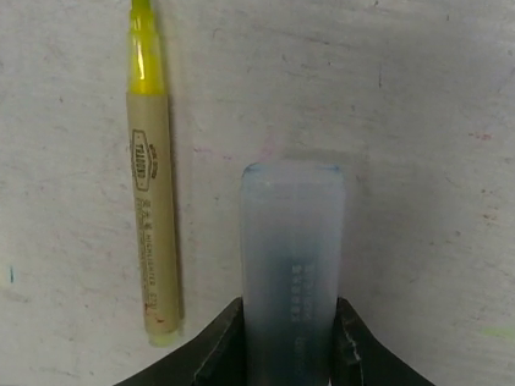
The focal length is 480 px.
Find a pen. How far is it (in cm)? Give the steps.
Location: (147, 98)
Edges: (132, 168), (171, 165)
Apparent size = √((171 − 132)² + (168 − 165)²) = 39 px
Actual size ≈ 1.1 cm
Depth = focal length × actual size / apparent size = 480 × 1.1 / 39 = 13.5 cm
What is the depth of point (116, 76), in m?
0.137
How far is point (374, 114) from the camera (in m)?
0.125
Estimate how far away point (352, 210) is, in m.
0.136
